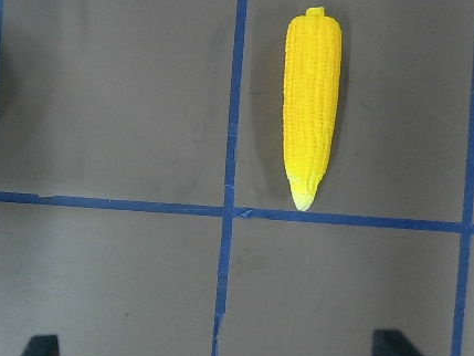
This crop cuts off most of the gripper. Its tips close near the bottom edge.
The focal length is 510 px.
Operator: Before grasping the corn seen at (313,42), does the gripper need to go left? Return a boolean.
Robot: false
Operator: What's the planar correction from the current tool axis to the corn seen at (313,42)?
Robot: right: 11.1 cm; up: 13.2 cm
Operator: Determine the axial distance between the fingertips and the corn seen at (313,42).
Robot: 32.3 cm
